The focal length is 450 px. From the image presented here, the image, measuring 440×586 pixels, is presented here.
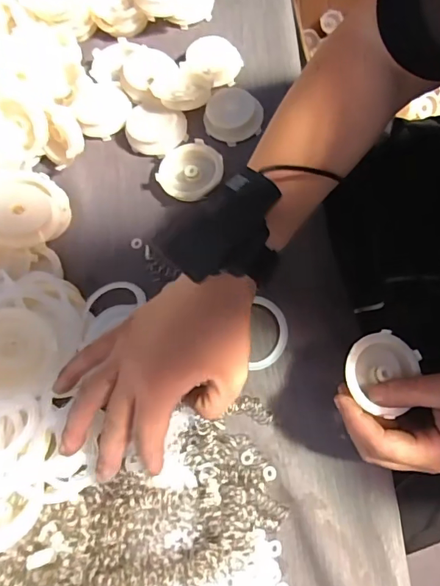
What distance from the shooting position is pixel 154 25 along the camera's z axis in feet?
1.49

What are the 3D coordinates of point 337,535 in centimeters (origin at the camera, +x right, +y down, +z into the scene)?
(8.8, 16.3, 31.8)

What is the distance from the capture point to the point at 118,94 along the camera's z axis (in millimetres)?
434

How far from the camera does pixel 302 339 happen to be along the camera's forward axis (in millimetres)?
346

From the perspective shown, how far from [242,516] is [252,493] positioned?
0.051 feet

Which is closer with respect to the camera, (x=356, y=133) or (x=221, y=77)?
(x=356, y=133)

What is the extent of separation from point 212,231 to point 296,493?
200mm

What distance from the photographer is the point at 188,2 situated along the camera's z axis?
441 mm

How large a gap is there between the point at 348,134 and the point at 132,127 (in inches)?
8.50

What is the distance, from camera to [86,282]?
1.316ft

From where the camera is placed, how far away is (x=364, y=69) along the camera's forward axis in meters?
0.26

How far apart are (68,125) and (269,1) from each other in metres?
0.25

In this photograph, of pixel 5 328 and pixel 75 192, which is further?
pixel 75 192

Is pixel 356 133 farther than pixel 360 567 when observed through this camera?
No

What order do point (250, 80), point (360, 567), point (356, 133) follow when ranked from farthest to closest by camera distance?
point (250, 80) > point (360, 567) > point (356, 133)

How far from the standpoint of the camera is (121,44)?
0.45 meters

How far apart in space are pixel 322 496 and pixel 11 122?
1.253ft

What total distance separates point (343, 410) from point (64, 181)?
0.31 meters

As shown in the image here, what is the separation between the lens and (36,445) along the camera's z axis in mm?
345

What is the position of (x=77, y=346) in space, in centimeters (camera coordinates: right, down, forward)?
(-8.5, 3.0, 33.8)

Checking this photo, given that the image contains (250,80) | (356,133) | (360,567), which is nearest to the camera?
(356,133)

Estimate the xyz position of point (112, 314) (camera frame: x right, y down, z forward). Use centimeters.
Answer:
(-6.7, 1.0, 35.3)

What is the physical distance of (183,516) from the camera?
0.34 metres
